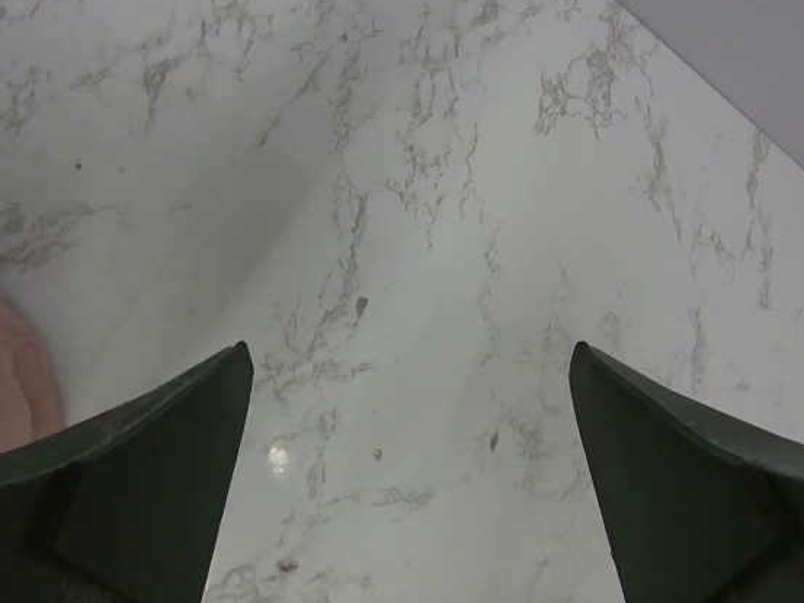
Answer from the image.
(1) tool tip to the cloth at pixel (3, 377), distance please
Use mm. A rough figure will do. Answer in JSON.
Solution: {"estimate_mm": 275}
